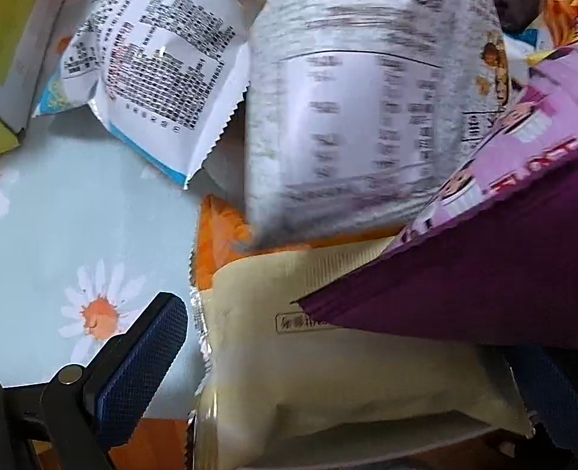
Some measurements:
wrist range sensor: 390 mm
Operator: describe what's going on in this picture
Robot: a gripper's dark fingers reach in from the lower edges toward a bunch of shiny packets. the packets are white, purple and a tan and orange one, and they're lying on a pale blue surface with a daisy pattern.
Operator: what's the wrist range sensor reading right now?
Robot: 390 mm
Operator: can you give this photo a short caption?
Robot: assorted packets on a flowery surface
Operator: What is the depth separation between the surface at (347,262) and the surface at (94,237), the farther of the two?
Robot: Roughly 6.5 centimeters farther from the camera.
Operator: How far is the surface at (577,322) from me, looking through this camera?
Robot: Close to 6.0 centimeters.
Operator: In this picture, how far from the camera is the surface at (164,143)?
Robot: Close to 14.1 centimeters.
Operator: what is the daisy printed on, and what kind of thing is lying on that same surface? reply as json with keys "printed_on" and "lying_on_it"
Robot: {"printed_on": "pale blue surface", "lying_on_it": "packets"}
